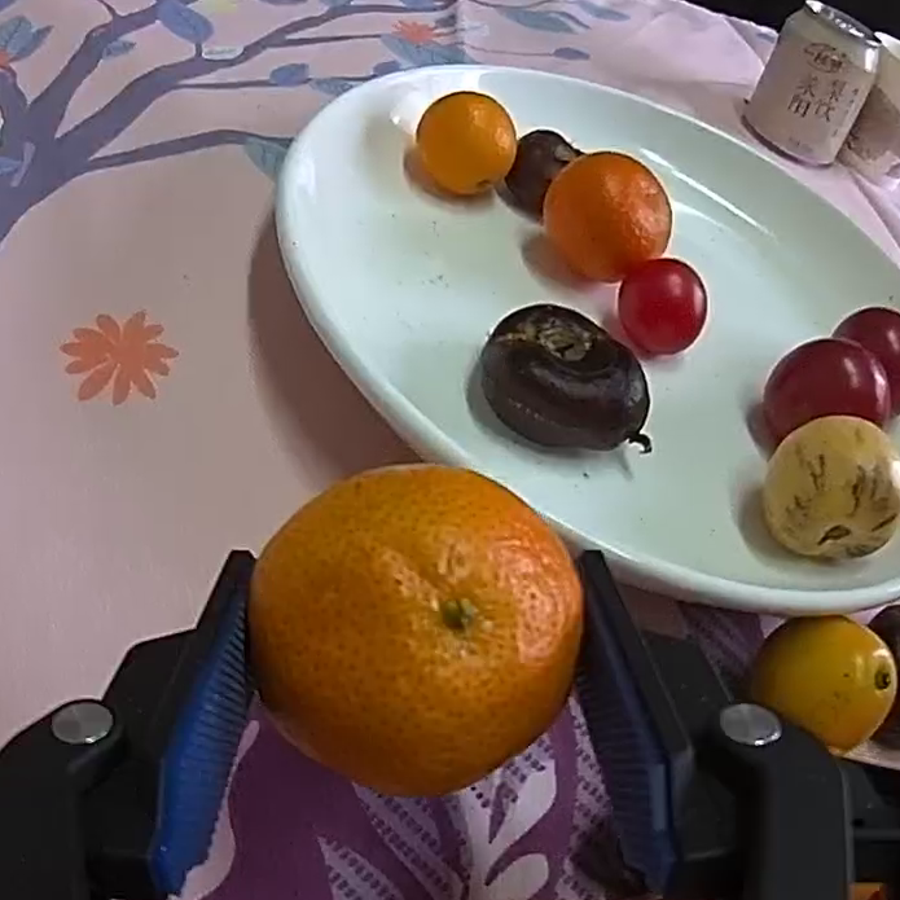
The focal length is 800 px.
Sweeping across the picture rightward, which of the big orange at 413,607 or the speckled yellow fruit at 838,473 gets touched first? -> The big orange
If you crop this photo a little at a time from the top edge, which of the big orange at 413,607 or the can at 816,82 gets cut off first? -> The can
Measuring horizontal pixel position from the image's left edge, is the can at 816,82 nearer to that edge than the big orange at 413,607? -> No
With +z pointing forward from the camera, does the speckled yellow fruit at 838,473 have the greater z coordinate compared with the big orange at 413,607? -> Yes
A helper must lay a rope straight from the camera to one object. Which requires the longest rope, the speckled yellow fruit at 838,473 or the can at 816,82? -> The can
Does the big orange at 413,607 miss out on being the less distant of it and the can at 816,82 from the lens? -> No
